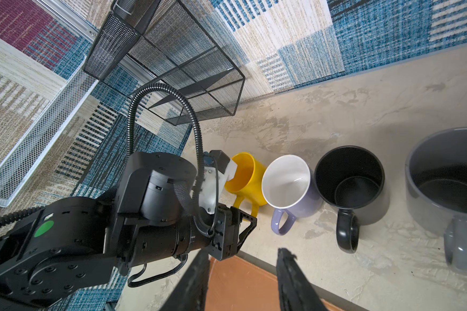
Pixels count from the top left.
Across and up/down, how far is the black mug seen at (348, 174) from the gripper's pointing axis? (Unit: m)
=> Right 0.180 m, down 0.071 m.
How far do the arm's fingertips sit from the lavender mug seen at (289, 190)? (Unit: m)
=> Roughly 0.294 m.
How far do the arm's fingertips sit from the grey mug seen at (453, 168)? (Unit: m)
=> Roughly 0.286 m.
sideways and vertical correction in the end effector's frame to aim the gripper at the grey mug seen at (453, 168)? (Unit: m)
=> Right 0.256 m, down 0.021 m.
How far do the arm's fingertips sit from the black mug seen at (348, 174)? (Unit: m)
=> Roughly 0.275 m.
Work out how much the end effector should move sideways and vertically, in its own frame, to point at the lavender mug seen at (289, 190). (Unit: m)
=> Right 0.099 m, down 0.136 m.
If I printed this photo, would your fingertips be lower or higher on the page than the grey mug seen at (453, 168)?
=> Lower.
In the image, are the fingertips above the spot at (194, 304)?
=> Yes.
